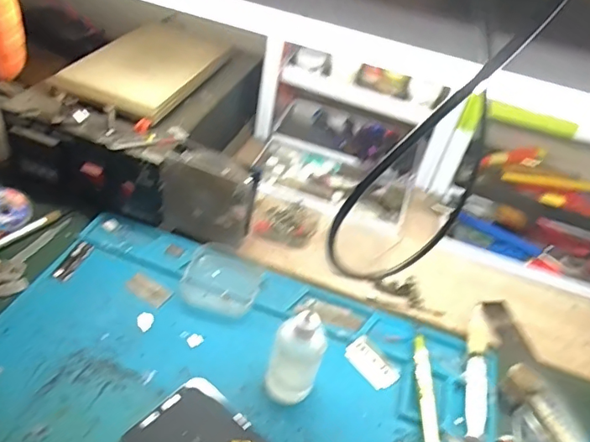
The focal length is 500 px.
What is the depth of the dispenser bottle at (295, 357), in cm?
34.9
